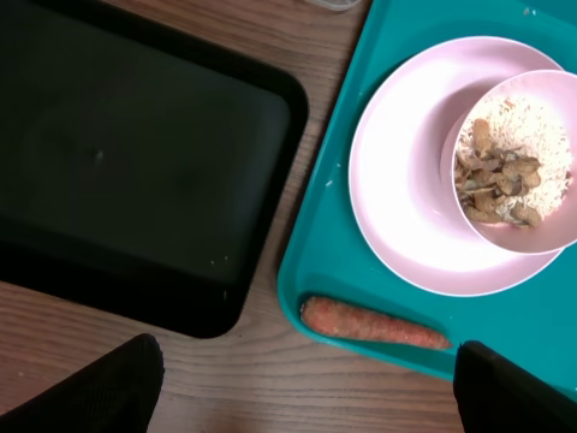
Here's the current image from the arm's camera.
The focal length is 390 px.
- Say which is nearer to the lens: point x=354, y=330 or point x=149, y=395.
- Point x=149, y=395
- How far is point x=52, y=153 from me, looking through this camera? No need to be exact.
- 287 millimeters
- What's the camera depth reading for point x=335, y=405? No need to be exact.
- 327 millimeters
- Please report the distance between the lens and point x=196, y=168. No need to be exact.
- 290 millimeters
